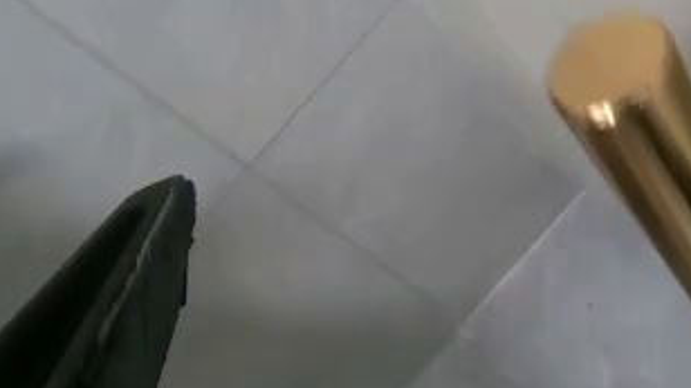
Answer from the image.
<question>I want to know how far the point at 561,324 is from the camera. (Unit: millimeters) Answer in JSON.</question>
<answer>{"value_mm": 812}</answer>
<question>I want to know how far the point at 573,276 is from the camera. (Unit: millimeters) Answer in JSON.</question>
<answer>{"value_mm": 822}</answer>
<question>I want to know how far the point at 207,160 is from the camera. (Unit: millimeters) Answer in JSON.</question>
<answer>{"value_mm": 779}</answer>
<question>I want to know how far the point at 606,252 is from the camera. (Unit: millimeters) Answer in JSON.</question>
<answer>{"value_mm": 808}</answer>
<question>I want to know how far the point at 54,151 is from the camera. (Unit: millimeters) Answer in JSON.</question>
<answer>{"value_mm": 725}</answer>
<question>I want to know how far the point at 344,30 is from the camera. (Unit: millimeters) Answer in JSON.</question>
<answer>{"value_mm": 790}</answer>
